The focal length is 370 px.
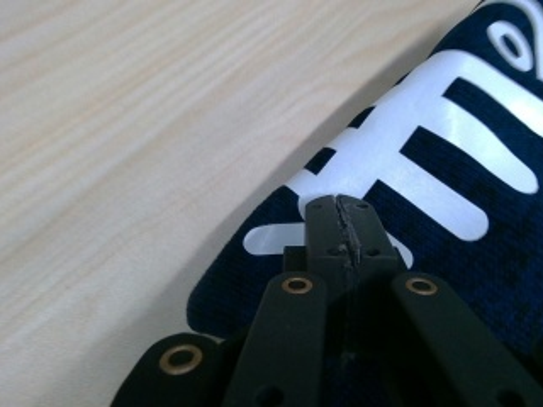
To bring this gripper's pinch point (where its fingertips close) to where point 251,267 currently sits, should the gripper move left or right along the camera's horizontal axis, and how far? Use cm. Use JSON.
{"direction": "left", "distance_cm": 2.5}

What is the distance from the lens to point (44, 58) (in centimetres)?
16.3

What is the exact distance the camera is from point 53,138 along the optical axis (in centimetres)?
15.1

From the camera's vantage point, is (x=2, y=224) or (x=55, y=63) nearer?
(x=2, y=224)

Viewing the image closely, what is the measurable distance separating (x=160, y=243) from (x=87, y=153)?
0.154 feet

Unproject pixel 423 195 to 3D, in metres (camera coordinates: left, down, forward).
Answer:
(-0.051, -0.003, 0.120)

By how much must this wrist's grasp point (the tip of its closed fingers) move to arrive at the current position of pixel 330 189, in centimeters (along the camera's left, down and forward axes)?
(0.0, -1.2, 1.0)

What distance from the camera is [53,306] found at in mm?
129

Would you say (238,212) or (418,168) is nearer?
(418,168)

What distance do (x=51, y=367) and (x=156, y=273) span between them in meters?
0.041

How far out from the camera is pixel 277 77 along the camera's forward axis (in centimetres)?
17.2

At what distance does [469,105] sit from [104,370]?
16.3 cm

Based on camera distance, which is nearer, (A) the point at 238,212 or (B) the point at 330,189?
(B) the point at 330,189

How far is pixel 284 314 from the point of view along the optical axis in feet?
0.210

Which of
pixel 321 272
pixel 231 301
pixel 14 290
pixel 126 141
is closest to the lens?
pixel 321 272

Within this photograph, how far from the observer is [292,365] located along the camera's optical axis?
0.052 meters

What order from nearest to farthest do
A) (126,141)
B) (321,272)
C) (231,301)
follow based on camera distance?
(321,272) < (231,301) < (126,141)

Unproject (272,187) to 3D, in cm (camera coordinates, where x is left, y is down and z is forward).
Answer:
(-0.1, -0.7, 15.1)

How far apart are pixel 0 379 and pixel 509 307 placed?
0.159 metres

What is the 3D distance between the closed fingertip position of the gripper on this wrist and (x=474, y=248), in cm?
4.7

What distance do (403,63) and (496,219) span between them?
4.00 inches

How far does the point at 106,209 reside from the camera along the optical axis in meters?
0.142

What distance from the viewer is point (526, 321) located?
0.106 meters

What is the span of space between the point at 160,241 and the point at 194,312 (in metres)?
0.038

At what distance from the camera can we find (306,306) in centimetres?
6.6

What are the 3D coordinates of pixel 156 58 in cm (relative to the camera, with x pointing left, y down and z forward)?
(5.1, -6.5, 16.9)

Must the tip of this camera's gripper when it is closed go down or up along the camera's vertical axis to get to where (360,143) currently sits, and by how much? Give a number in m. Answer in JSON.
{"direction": "up", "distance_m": 0.029}
